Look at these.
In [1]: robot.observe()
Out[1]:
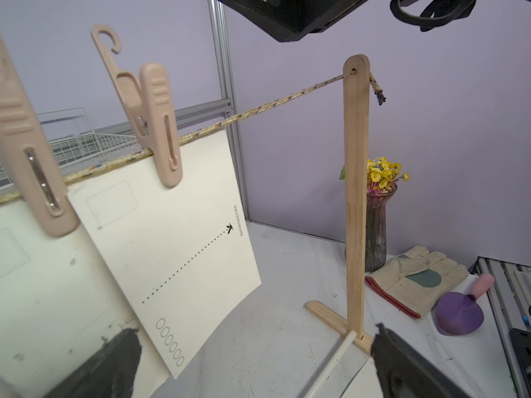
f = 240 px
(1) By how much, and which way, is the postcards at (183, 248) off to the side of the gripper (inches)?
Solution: 1.9 inches to the left, more or less.
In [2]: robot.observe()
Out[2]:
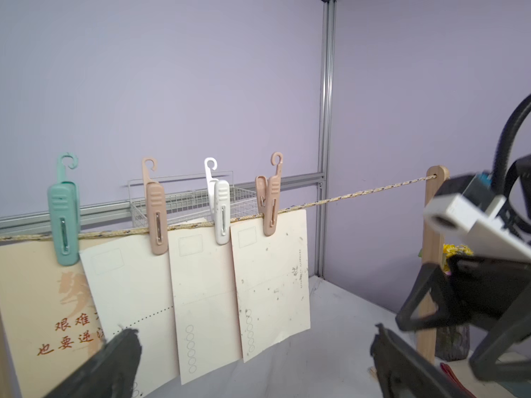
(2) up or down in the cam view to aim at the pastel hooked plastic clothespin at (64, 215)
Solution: It's up.
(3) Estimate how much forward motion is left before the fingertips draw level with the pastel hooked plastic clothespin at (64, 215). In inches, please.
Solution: Close to 3.0 inches.
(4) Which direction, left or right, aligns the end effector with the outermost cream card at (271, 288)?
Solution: I'm going with right.
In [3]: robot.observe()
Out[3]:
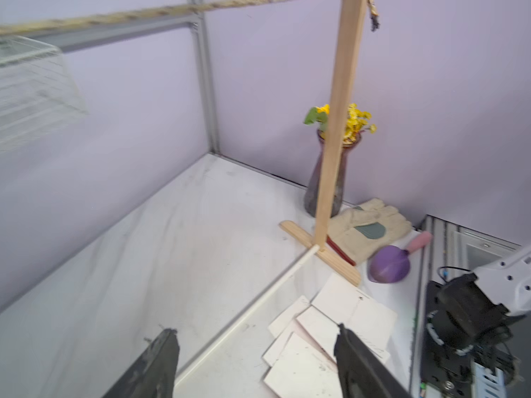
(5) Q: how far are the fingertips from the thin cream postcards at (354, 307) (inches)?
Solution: 17.7 inches away.
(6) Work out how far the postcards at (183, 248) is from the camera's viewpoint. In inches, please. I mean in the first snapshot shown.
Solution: Depth: 6.0 inches.
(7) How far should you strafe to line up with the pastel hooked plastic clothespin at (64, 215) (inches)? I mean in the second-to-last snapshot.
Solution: Looks like 5.1 inches to the left.
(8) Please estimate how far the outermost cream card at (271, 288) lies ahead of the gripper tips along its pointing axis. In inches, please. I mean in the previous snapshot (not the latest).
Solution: The outermost cream card at (271, 288): 5.1 inches.
